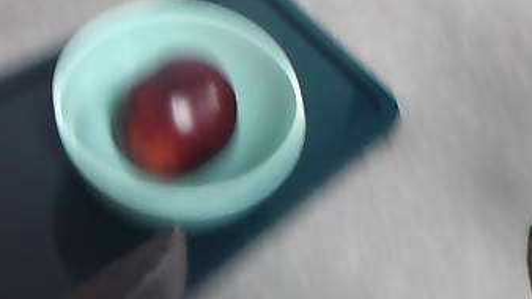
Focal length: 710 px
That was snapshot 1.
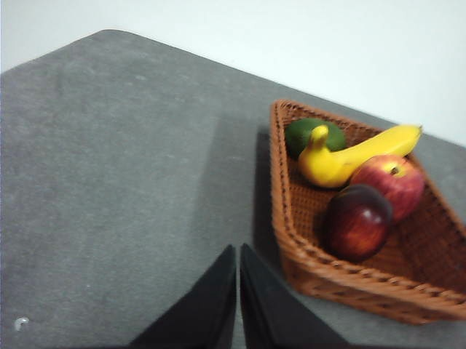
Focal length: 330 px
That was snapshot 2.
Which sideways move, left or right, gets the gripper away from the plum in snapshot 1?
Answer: right
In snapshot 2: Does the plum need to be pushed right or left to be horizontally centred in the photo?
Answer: left
